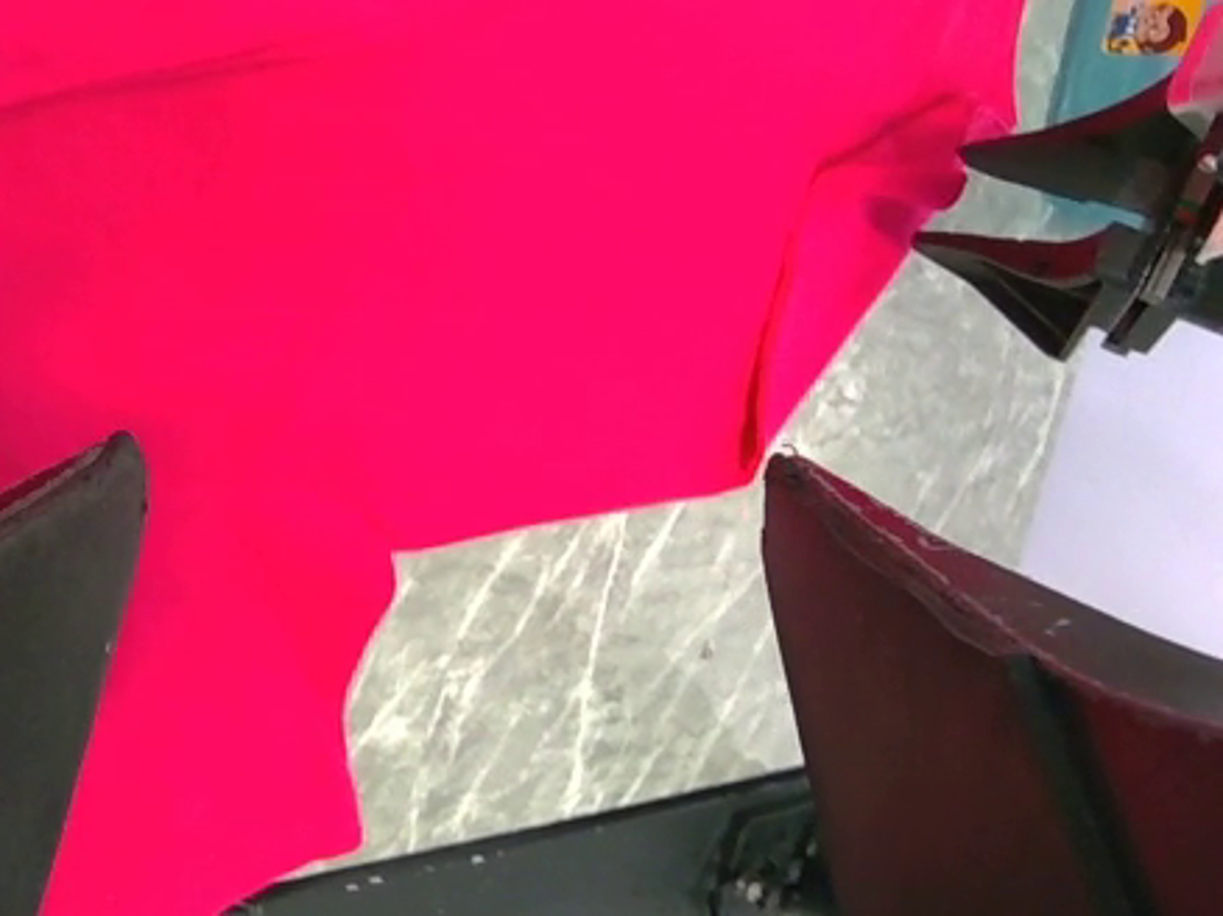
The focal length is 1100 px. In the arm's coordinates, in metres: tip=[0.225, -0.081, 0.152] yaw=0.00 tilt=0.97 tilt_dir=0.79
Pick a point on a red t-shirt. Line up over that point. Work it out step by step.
Red t-shirt: pixel (400, 90)
Going straight down, the gripper lands at: (27, 307)
Offset right in the picture ≈ 0.107 m
Offset up in the picture ≈ 0.046 m
Picture right, in the arm's axes = (cos(yaw), sin(yaw)) = (cos(0.00), sin(0.00)) = (1.000, 0.000)
Picture up, in the arm's axes = (-sin(yaw), cos(yaw)) = (0.000, 1.000)
Move = offset right * picture right + offset up * picture up = 0.107 * (1.000, 0.000) + 0.046 * (0.000, 1.000) = (0.107, 0.046) m
Target = tip + move = (0.225, -0.081) + (0.107, 0.046) = (0.332, -0.035) m
Length of the move = sqrt(0.107^2 + 0.046^2) = 0.116 m
Lined up to begin with (within 0.02 m)? 0.116 >= 0.02, so no
